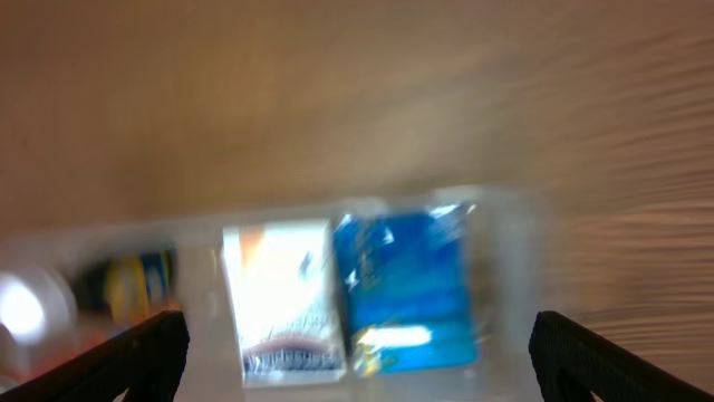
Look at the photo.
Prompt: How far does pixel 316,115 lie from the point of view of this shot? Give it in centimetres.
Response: 30.6 centimetres

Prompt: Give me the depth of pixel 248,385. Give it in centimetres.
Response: 31.5 centimetres

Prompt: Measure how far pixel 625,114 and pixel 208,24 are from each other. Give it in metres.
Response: 0.351 metres

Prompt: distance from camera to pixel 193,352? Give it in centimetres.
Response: 32.4 centimetres

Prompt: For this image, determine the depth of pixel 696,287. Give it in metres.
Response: 0.262 metres

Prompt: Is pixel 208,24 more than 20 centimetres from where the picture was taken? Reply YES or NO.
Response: YES

